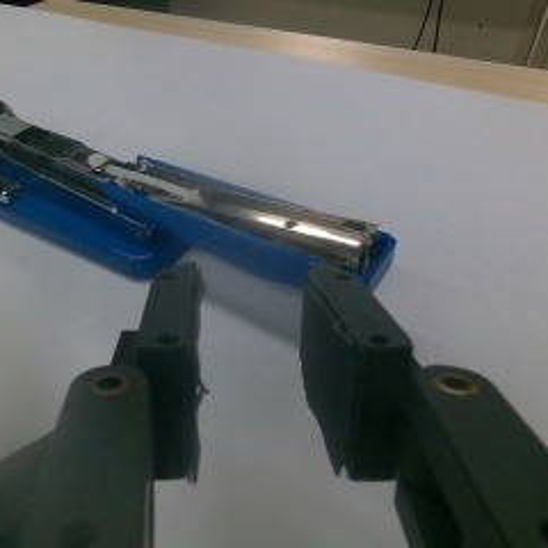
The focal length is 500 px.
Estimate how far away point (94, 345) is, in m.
0.180
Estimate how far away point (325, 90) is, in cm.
31.2
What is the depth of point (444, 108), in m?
0.283
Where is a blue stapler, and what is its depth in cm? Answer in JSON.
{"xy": [129, 211], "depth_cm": 20.0}
